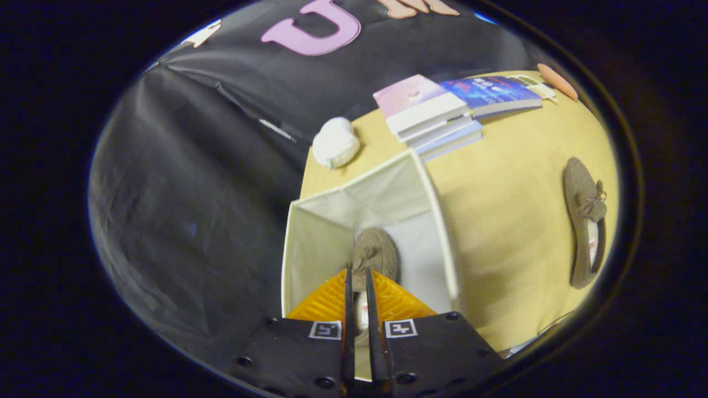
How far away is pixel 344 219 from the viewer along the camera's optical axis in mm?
333

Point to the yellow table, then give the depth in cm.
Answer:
[509, 221], 22.6 cm

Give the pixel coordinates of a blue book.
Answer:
(489, 94)

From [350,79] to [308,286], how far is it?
0.788 m

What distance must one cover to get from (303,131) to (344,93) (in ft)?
0.932

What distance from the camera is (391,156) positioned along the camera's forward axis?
432mm

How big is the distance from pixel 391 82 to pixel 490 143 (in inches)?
21.33

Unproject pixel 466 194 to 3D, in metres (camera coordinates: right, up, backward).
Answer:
(0.197, 0.026, -0.293)

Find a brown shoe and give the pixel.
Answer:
(376, 251)

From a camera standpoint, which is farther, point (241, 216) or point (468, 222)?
point (241, 216)

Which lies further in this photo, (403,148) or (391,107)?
(403,148)

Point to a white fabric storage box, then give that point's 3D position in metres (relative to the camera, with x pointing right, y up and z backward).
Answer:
(310, 243), at (-0.079, -0.068, -0.279)

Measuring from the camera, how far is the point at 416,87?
0.351 metres

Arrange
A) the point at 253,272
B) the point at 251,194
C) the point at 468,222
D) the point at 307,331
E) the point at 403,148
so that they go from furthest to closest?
1. the point at 251,194
2. the point at 253,272
3. the point at 403,148
4. the point at 468,222
5. the point at 307,331

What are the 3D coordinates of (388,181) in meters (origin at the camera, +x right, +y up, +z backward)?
(0.038, 0.037, -0.231)

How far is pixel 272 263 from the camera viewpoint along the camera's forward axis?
0.563 metres

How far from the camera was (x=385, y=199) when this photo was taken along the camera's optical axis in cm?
27.2

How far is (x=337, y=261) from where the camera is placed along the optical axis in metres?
0.313

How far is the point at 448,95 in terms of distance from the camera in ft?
0.909

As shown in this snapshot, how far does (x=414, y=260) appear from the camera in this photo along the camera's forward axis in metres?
0.303

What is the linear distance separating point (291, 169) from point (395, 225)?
23.40 inches
